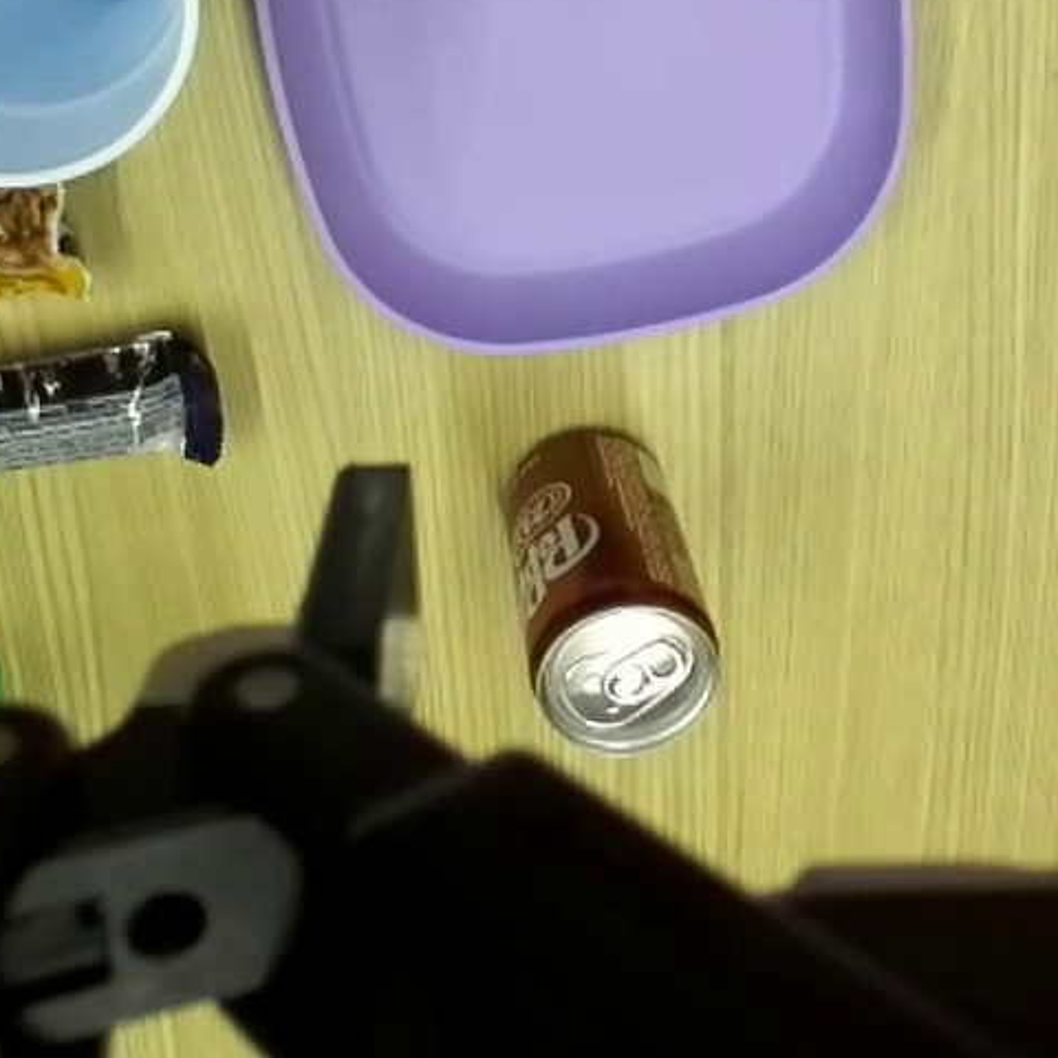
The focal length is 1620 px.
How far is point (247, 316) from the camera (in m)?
0.52
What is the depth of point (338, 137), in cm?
49.2
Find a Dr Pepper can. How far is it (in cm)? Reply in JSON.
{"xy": [600, 556], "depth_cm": 49.1}
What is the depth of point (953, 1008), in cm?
8.2
